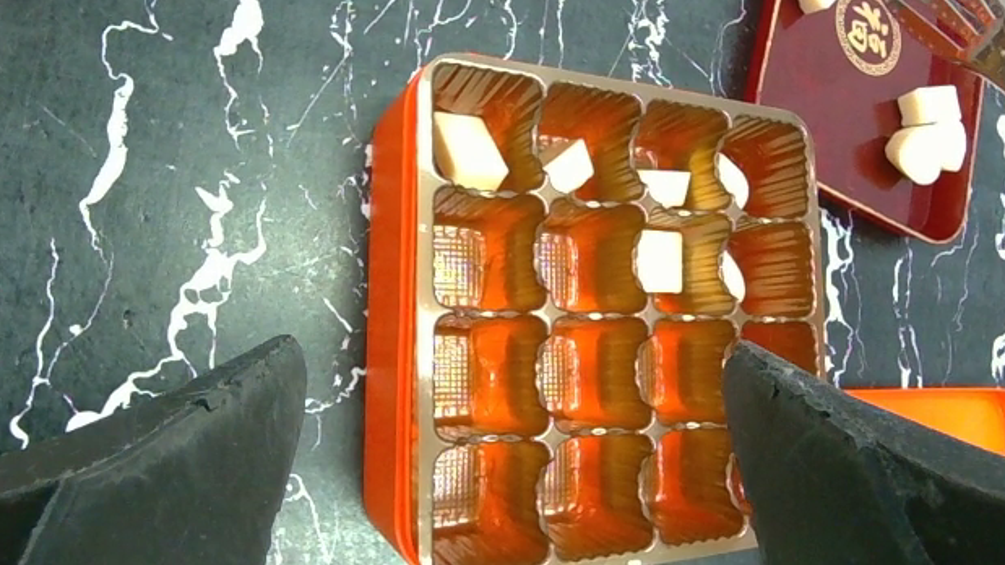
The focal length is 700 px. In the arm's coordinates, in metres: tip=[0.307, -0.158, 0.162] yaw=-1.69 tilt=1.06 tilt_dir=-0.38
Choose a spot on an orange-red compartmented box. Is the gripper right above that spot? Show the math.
Orange-red compartmented box: pixel (392, 315)
Spot straight below the gripper: (394, 358)
Error right in the picture ≈ 0.001 m
Error up in the picture ≈ 0.015 m
Picture right, in the arm's axes = (cos(yaw), sin(yaw)) = (cos(-1.69), sin(-1.69)) = (-0.119, -0.993)
Picture up, in the arm's axes = (-sin(yaw), cos(yaw)) = (0.993, -0.119)
Move = error right * picture right + error up * picture up = 0.001 * (-0.119, -0.993) + 0.015 * (0.993, -0.119) = (0.015, -0.003) m
New position = tip + move = (0.307, -0.158) + (0.015, -0.003) = (0.322, -0.161) m
Length of the move = sqrt(0.015^2 + (-0.003)^2) = 0.015 m
Lined up (within 0.02 m)? 0.015 < 0.02, so yes
